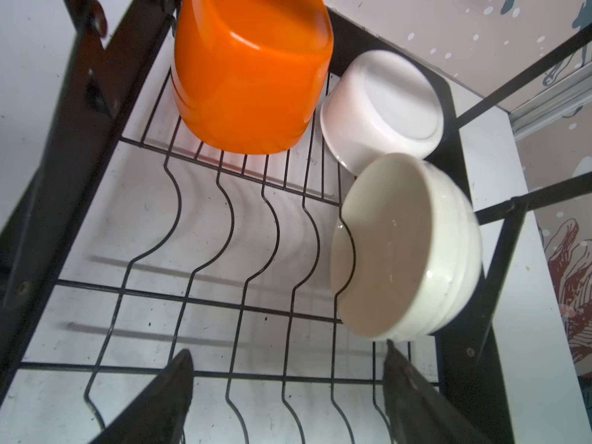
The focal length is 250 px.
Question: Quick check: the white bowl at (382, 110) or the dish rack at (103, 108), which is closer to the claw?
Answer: dish rack

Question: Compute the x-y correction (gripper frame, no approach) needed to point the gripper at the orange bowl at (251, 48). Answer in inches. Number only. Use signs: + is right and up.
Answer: [-0.8, 4.1]

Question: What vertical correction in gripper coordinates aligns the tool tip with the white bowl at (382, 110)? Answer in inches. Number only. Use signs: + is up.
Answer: 2.8

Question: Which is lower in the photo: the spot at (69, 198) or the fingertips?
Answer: the fingertips

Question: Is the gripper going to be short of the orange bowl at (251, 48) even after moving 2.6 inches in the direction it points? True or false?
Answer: true

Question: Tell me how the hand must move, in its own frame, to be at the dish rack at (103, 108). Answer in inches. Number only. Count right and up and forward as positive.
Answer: [-3.8, 3.0, 3.2]

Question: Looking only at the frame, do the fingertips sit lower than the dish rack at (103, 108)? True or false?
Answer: true

